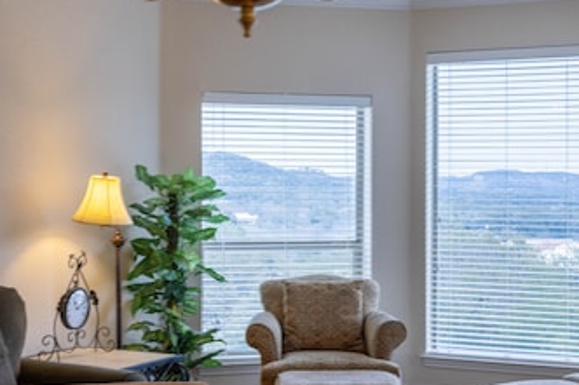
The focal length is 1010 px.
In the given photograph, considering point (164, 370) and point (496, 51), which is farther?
point (496, 51)

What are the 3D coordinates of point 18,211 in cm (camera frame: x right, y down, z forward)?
(-138, 10, 513)

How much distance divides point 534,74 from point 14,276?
3538 millimetres

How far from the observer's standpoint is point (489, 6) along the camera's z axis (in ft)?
21.9

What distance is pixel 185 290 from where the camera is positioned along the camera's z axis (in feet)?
19.4

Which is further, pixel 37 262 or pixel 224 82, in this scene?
pixel 224 82

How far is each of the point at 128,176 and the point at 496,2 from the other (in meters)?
2.65

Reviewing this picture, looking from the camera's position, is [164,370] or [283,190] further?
[283,190]

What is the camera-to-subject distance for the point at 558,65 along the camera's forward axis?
6536 millimetres

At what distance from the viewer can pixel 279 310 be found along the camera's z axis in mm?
5992

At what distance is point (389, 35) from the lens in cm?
683

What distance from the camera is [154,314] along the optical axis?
611 cm

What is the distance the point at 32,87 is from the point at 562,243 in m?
3.46

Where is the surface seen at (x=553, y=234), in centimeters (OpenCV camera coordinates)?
(170, 27, 656)

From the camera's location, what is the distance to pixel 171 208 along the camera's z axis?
585cm

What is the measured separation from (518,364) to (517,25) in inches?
86.9

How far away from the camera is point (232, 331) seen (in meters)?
6.57

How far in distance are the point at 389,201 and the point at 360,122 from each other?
56cm

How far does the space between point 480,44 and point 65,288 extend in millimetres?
3133

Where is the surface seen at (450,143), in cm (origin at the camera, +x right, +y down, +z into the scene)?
(108, -33, 682)

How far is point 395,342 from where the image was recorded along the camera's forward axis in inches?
221
